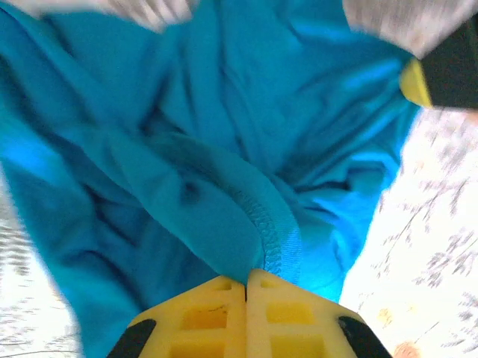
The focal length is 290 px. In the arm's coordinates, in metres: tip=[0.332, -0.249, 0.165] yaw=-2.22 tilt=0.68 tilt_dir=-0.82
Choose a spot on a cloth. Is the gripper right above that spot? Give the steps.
Cloth: pixel (228, 143)
Going straight down, the gripper lands at: (222, 261)
Offset right in the picture ≈ 0.004 m
Offset up in the picture ≈ 0.094 m
Picture right, in the arm's axes = (cos(yaw), sin(yaw)) = (cos(-2.22), sin(-2.22)) = (-0.605, -0.797)
Picture up, in the arm's axes = (-sin(yaw), cos(yaw)) = (0.797, -0.605)
Move = offset right × picture right + offset up × picture up = 0.004 × (-0.605, -0.797) + 0.094 × (0.797, -0.605) = (0.072, -0.060) m
Goal = tip + move = (0.332, -0.249) + (0.072, -0.060) = (0.404, -0.309) m
Length of the move = √(0.072² + (-0.060)²) = 0.094 m
Lined up (within 0.02 m)? 0.094 ≥ 0.02, so no
